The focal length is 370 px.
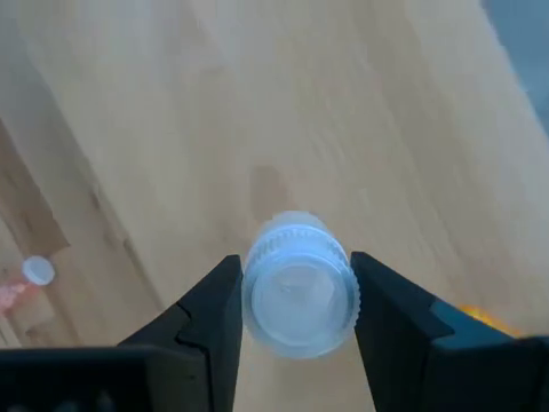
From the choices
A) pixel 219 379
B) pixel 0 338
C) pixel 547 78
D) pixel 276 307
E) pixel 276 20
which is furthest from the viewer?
pixel 547 78

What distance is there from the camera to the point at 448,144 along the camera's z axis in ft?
0.57

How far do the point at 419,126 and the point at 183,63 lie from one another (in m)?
0.11

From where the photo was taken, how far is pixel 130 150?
0.571 feet

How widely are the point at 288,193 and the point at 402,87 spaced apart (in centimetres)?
7.1

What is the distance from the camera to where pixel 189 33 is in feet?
0.56

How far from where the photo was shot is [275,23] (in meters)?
0.17

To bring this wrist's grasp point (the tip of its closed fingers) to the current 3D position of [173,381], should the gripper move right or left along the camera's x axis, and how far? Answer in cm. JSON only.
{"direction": "left", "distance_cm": 1.9}

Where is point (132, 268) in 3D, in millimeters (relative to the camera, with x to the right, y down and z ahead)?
(-127, 56, 327)

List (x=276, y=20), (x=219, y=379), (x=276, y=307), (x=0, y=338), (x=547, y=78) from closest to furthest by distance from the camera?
(x=219, y=379) < (x=276, y=307) < (x=276, y=20) < (x=0, y=338) < (x=547, y=78)

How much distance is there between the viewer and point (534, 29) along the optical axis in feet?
3.60

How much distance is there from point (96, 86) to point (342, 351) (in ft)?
0.57

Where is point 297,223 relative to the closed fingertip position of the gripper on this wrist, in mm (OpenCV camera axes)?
(0, -14, 2)

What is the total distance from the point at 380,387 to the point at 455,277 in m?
0.12

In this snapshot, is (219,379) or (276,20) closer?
(219,379)

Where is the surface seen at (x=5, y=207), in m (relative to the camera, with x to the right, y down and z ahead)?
(-0.242, 0.002, 0.323)

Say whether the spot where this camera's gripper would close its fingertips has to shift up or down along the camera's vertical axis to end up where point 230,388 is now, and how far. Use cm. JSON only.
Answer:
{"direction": "down", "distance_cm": 2.3}

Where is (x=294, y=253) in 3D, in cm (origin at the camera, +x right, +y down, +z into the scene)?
(0.5, 1.2, 9.4)

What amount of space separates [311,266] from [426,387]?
0.04 metres

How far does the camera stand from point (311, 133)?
6.83 inches

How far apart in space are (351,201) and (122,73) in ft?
0.40

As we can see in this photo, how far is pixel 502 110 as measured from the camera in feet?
0.57

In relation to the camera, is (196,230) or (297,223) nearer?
(297,223)

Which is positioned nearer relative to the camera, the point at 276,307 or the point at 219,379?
the point at 219,379

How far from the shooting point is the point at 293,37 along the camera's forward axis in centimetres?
17.0

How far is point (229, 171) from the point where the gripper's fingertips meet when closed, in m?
0.08

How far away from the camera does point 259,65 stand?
171 mm
